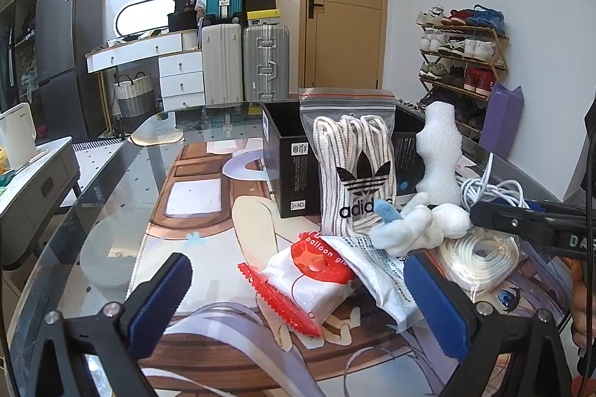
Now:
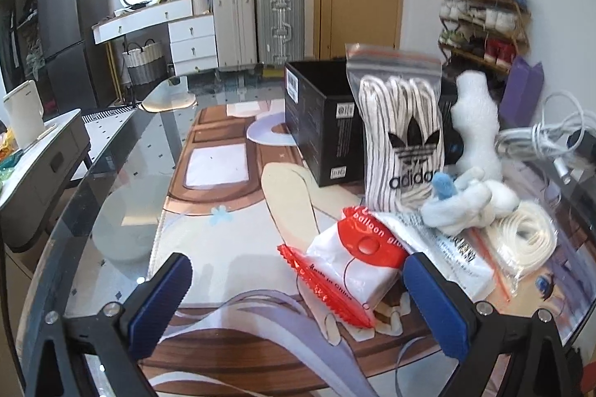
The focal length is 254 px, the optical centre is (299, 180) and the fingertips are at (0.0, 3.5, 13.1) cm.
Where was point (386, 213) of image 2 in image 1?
[335, 237]
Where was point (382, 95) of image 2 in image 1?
[332, 133]
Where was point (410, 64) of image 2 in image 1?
[363, 102]
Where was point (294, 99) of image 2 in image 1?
[266, 137]
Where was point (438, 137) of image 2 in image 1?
[389, 169]
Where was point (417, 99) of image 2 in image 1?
[367, 135]
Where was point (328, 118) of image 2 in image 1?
[283, 156]
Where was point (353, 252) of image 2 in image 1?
[303, 270]
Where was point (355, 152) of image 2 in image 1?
[313, 187]
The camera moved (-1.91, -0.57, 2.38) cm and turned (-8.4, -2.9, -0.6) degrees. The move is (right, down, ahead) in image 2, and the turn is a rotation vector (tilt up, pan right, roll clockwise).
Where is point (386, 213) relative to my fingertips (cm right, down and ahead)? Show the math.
Same point in image 1: (335, 237)
Lens distortion: too large to triangulate
Estimated depth ≈ 13.6 cm
Right of the camera ≈ 4.9 cm
Down from the camera ≈ 1.9 cm
From the fingertips = (right, down, depth) − fingertips = (4.9, 1.9, 13.6) − (0.0, 3.5, 13.1) = (4.9, -1.6, 0.5) cm
Between the fingers? maybe
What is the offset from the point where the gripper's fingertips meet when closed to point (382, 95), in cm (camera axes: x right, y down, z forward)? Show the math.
Same point in image 1: (332, 133)
Lens distortion: too large to triangulate
Estimated depth ≈ 14.0 cm
Right of the camera ≈ 5.0 cm
Down from the camera ≈ -5.1 cm
From the fingertips = (right, down, depth) − fingertips = (5.0, -5.1, 14.0) − (0.0, 3.5, 13.1) = (5.0, -8.6, 0.9) cm
Between the fingers? no
